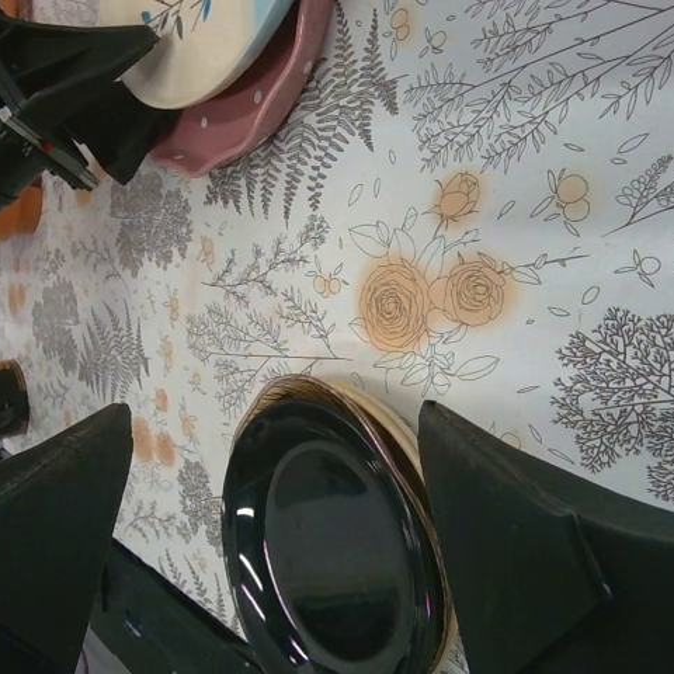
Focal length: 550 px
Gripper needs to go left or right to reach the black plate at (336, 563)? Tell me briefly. The black plate at (336, 563) is positioned to the gripper's right.
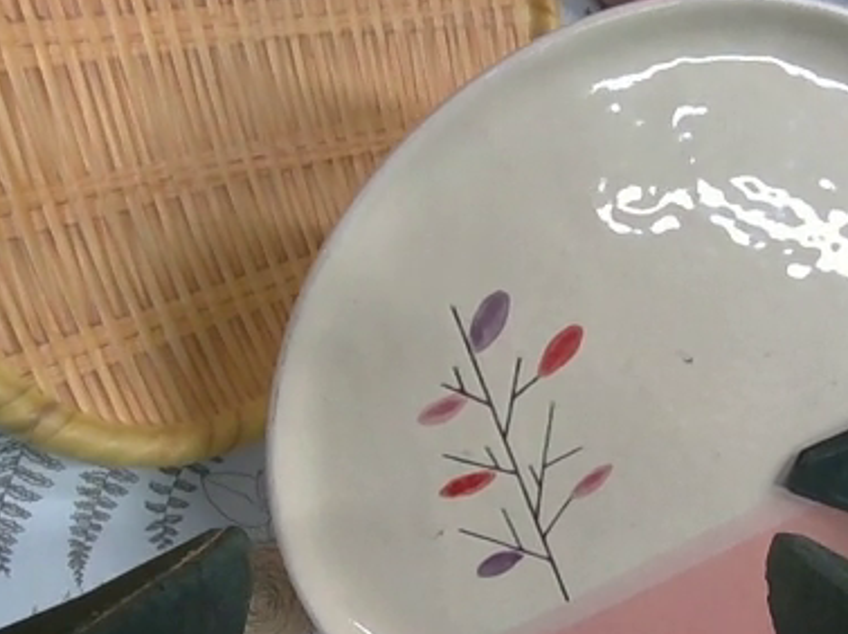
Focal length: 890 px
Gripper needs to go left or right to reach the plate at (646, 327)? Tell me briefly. The plate at (646, 327) is positioned to the gripper's right.
